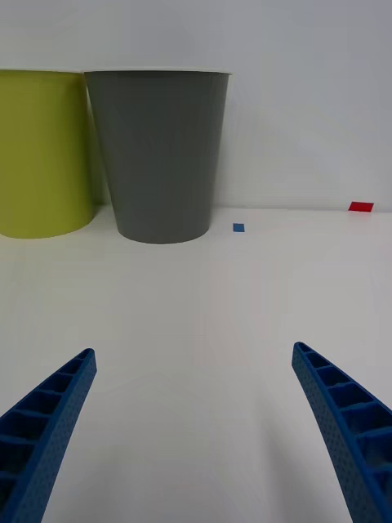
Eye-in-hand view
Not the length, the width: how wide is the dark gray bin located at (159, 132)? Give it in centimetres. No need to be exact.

16 centimeters

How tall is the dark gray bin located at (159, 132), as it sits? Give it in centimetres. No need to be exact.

22 centimeters

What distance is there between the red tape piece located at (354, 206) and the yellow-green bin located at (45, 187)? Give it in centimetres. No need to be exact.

56 centimeters

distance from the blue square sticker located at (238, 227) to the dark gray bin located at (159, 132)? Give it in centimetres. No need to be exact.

22 centimeters

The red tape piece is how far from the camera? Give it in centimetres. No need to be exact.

63 centimeters

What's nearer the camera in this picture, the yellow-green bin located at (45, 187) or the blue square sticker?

the yellow-green bin

